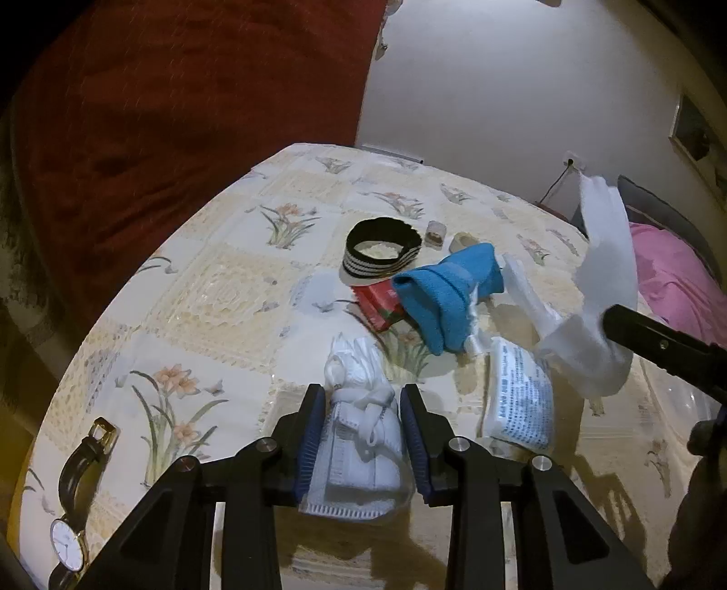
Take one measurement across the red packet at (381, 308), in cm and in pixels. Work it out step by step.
Actual size ≈ 3.2 cm
Edges: (371, 284), (389, 326)
Size in the image = sqrt((389 - 371)^2 + (326 - 284)^2) = 46 px
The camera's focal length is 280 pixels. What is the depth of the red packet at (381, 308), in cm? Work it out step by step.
Distance from the camera = focal length * actual size / size in the image = 280 * 3.2 / 46 = 19.5 cm
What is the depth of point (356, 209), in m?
0.290
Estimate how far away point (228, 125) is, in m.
0.453
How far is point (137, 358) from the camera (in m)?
0.129
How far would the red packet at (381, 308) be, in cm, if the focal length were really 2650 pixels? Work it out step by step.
Distance from the camera = focal length * actual size / size in the image = 2650 * 3.2 / 46 = 184.3 cm
